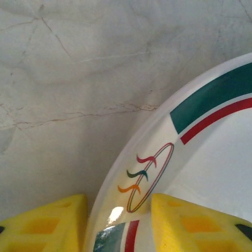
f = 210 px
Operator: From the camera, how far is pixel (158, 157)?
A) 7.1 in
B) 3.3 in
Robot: B
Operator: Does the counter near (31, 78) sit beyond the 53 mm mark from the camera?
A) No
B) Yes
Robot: B
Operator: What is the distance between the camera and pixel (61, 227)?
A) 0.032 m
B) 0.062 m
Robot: B
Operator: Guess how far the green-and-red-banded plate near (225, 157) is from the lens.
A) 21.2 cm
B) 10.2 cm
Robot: B
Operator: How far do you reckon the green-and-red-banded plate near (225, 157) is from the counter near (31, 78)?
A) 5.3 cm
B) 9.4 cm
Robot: B
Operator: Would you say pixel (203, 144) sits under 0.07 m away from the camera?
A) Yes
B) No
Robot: B
